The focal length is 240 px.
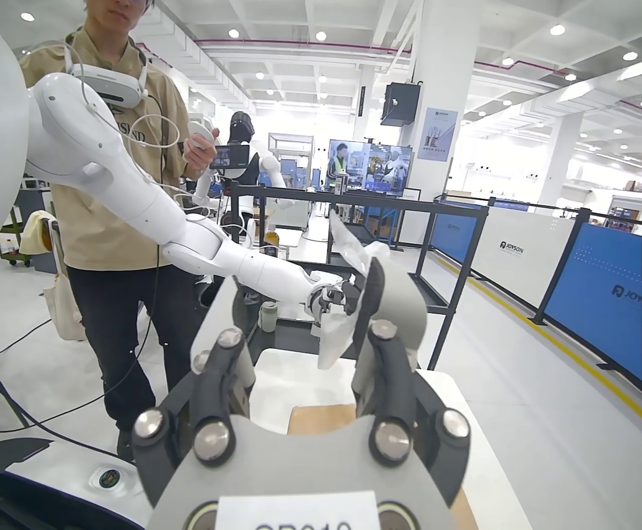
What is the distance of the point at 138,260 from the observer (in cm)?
69.8

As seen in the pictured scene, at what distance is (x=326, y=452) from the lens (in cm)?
6.1

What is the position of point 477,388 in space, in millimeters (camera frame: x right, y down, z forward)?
(1012, 706, 1492)

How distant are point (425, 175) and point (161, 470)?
13.414 feet

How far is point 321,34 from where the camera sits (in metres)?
3.90

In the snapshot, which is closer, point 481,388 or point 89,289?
point 89,289

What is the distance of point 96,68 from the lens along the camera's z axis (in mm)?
544

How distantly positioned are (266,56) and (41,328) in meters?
5.34

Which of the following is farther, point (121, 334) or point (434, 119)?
point (434, 119)

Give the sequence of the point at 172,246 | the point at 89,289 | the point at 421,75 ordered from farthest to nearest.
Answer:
the point at 421,75 → the point at 89,289 → the point at 172,246

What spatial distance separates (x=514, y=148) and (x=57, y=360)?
7.01 metres

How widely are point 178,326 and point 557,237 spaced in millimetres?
3228

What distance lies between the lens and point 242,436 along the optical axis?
64mm

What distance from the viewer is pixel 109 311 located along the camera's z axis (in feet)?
2.34

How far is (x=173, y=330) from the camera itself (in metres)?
0.88

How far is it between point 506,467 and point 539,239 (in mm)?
2392

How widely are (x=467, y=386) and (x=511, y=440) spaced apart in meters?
0.35

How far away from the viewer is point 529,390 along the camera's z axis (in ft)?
4.97

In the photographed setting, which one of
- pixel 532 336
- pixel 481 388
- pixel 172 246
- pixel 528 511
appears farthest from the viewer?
pixel 532 336

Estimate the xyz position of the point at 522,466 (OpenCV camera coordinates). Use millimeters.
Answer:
(969, 880, 1068)

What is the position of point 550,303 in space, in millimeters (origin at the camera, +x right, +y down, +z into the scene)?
(2309, 282, 2266)

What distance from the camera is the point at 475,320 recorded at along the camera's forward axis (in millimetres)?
2260

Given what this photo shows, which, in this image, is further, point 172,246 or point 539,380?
point 539,380
